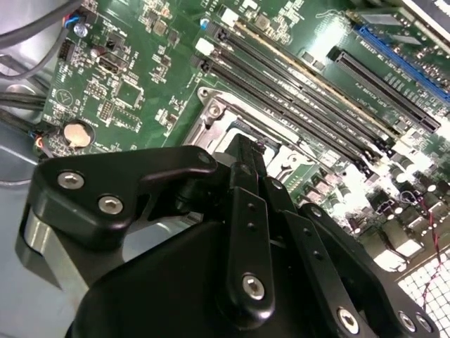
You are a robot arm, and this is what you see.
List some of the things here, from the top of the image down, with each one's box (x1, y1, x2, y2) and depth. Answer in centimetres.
- black cable: [0, 0, 82, 50]; 14.6 cm
- green expansion card: [43, 0, 450, 231]; 19.9 cm
- black cable: [0, 55, 50, 94]; 20.9 cm
- black cable: [0, 92, 46, 104]; 21.4 cm
- black cable: [0, 100, 44, 111]; 21.3 cm
- black cable: [0, 108, 37, 134]; 22.8 cm
- thin red wire: [420, 200, 442, 311]; 19.5 cm

